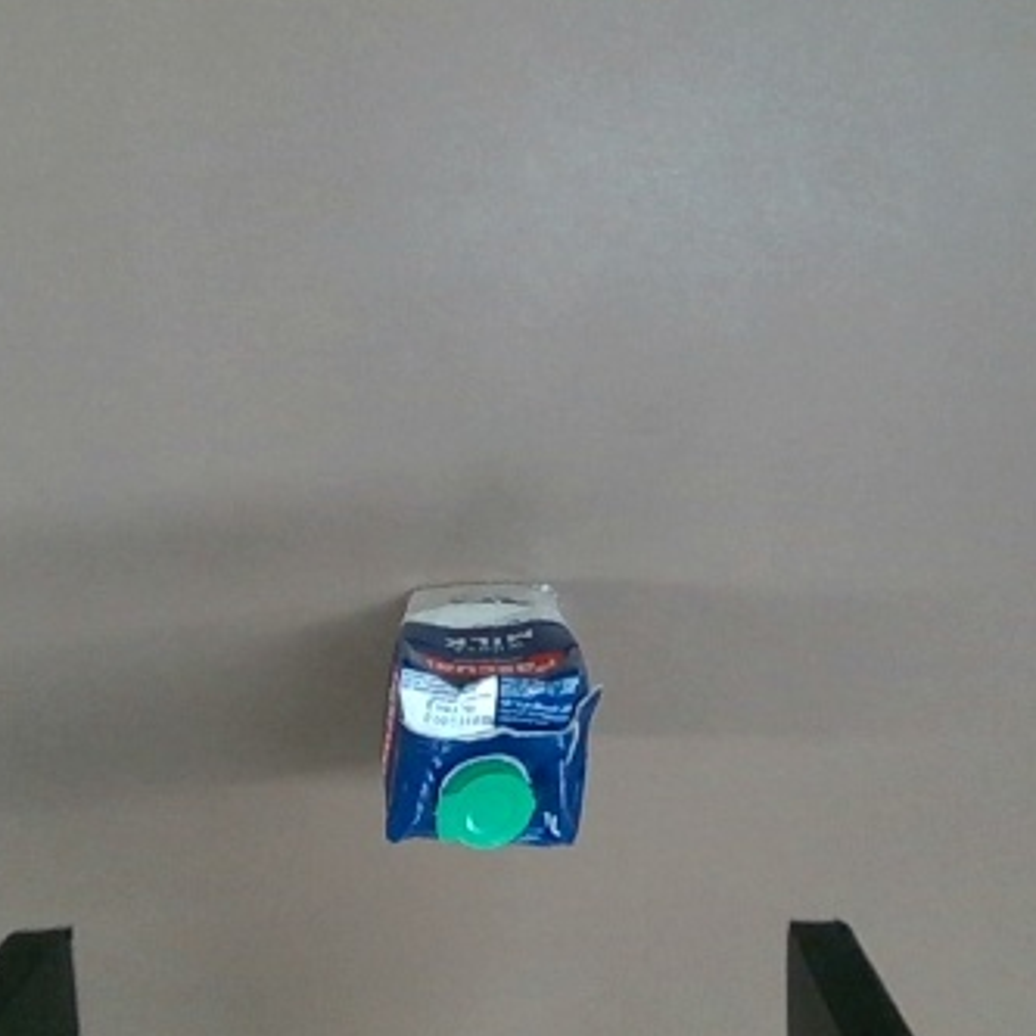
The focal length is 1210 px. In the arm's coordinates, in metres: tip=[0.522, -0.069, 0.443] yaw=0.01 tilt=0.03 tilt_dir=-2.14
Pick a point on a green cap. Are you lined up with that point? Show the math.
Green cap: pixel (486, 804)
Going straight down, the gripper lands at: (494, 502)
Error right in the image: about 0.000 m
Error up in the image: about -0.078 m
Image right, in the arm's axes = (cos(yaw), sin(yaw)) = (cos(0.01), sin(0.01)) = (1.000, 0.010)
Image up, in the arm's axes = (-sin(yaw), cos(yaw)) = (-0.010, 1.000)
Move = error right * image right + error up * image up = 0.000 * (1.000, 0.010) + (-0.078) * (-0.010, 1.000) = (0.001, -0.078) m
New position = tip + move = (0.522, -0.069) + (0.001, -0.078) = (0.523, -0.147) m
Length of the move = sqrt(0.001^2 + (-0.078)^2) = 0.078 m
Lined up (within 0.02 m)? 0.078 >= 0.02, so no
